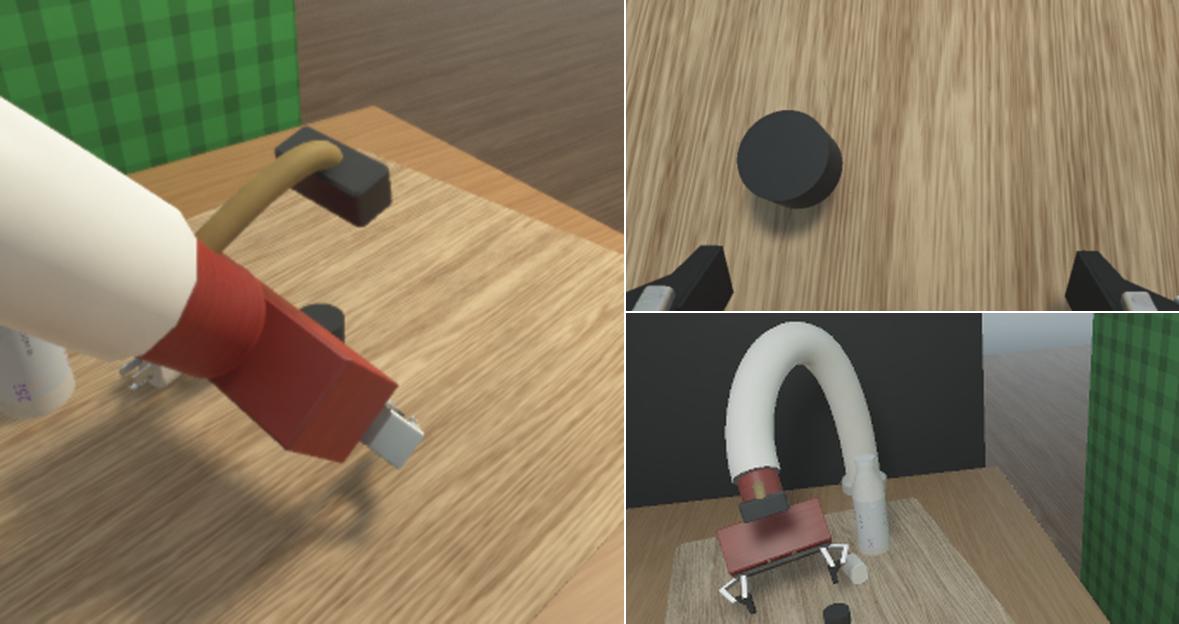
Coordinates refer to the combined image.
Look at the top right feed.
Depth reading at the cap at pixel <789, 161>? About 14.3 centimeters.
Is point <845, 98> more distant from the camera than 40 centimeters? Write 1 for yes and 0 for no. 0
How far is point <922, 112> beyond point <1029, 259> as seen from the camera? 2.2 centimeters farther.
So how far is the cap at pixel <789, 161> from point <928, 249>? Best guess: 6.2 centimeters.
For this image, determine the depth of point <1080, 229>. Estimated at 14.1 centimeters.
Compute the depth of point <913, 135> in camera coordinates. Roughly 16.0 centimeters from the viewpoint.
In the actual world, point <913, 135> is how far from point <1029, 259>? They're about 6.7 centimeters apart.
